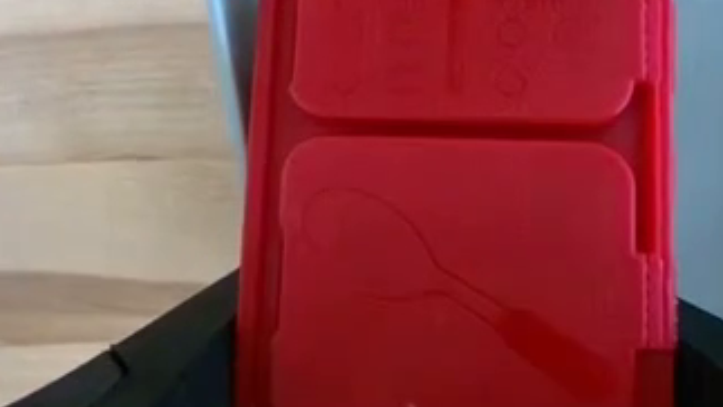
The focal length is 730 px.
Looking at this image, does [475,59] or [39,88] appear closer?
[475,59]

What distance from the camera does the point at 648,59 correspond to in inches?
3.02

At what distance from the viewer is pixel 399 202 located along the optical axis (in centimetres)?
7.9

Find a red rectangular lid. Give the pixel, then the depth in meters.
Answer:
(453,206), 0.078 meters

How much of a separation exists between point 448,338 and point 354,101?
2.8 cm

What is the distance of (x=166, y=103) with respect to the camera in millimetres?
169

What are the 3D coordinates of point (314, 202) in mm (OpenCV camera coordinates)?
(-5, 0, 80)

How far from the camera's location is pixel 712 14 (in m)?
0.165

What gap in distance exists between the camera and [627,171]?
0.076 meters

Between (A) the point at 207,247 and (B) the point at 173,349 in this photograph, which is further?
(A) the point at 207,247

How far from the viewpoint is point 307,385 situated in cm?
8.0

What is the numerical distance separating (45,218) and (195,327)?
11.2 cm

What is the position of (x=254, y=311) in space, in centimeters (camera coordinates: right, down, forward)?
(-1.2, 1.2, 8.1)

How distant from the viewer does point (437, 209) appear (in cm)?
7.8

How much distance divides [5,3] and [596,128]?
0.140 meters

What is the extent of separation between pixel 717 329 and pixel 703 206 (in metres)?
0.106

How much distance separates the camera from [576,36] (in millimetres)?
77
